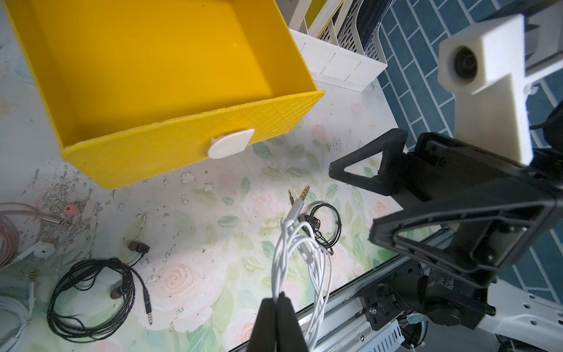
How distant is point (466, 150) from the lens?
5.71 inches

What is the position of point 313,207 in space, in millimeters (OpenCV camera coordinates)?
(77, 37, 397)

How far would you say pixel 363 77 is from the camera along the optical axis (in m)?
0.523

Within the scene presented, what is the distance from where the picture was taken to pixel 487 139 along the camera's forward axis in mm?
132

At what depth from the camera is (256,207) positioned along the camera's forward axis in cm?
34.8

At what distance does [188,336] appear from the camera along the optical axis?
263 millimetres

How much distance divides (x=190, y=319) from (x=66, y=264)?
6.35 inches

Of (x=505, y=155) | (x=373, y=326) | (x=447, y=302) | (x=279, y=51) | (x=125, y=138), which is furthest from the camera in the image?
(x=373, y=326)

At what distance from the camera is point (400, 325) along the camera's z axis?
1.332ft

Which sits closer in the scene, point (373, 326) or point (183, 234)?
point (183, 234)

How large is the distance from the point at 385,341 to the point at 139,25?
0.572 meters

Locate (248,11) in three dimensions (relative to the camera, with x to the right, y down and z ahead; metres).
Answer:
(-0.027, -0.173, 0.205)

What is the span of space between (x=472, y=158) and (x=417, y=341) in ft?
1.436

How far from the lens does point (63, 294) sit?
0.227 m

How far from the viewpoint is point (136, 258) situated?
0.262 m

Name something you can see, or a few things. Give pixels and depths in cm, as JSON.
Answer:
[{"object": "open drawer", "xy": [183, 146], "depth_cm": 13.4}]

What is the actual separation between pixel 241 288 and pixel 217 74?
271mm

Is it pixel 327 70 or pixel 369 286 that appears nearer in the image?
pixel 369 286
